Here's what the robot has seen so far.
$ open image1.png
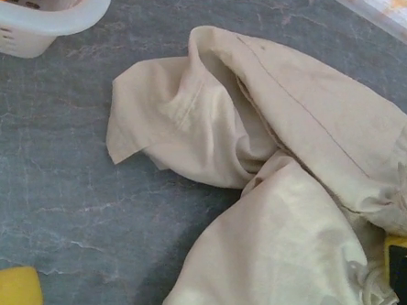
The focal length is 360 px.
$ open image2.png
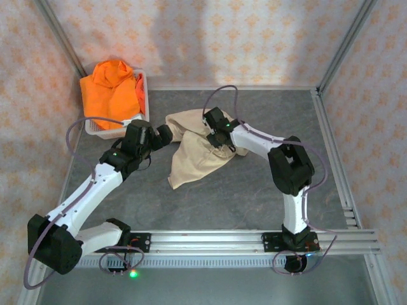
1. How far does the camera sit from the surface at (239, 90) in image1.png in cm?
Around 29.1 centimetres
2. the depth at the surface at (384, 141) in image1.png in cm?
Around 30.8 centimetres
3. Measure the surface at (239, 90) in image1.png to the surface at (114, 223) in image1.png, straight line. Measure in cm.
Around 14.3 centimetres
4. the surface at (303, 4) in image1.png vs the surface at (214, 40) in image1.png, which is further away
The surface at (303, 4) in image1.png
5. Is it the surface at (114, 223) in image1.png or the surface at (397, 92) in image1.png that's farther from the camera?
The surface at (397, 92) in image1.png
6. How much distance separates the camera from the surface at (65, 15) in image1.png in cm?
Around 19.7 centimetres
